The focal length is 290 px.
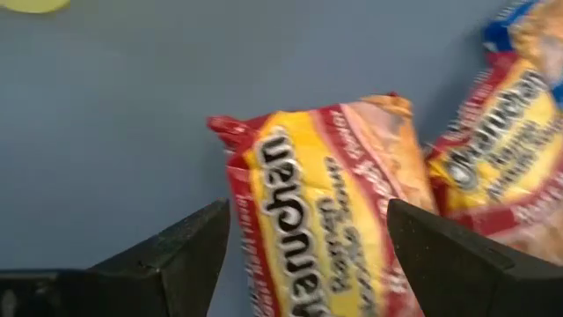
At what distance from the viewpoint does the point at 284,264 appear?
109 mm

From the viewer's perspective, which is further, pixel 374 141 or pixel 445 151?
pixel 445 151

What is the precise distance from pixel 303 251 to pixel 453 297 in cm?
5.2

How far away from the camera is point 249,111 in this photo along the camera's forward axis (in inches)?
6.13

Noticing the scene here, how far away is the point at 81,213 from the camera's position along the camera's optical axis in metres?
0.125

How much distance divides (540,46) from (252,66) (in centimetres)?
20.7

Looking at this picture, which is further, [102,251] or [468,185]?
[468,185]

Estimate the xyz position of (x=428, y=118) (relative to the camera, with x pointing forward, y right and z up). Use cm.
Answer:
(19.6, 10.0, 3.0)

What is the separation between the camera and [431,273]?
3.13 inches

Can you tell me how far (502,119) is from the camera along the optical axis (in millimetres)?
156

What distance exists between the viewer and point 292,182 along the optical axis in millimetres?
112

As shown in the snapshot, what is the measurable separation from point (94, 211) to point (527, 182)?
0.219m

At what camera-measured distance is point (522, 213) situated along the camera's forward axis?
0.152 m

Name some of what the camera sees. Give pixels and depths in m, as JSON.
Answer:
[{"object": "red packet", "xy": [325, 211], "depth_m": 0.114}]

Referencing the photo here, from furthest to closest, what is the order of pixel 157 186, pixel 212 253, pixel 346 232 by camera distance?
pixel 157 186
pixel 346 232
pixel 212 253

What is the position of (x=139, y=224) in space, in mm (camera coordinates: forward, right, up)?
(133, -68, -30)

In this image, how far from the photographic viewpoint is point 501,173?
151mm

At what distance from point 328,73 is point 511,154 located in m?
0.110
